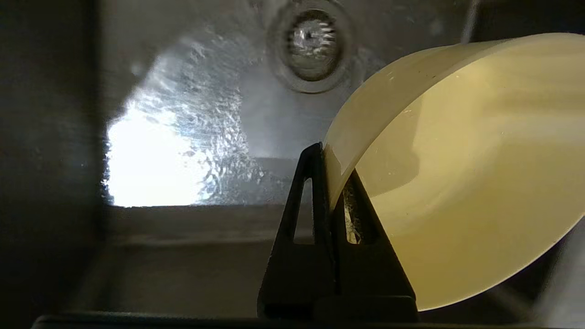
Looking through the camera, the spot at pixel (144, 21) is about 31 centimetres away.
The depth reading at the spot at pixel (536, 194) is 14 centimetres.
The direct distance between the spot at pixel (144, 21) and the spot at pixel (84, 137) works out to 13 centimetres.
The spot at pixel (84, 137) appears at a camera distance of 29 centimetres.
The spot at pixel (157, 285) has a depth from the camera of 32 centimetres.
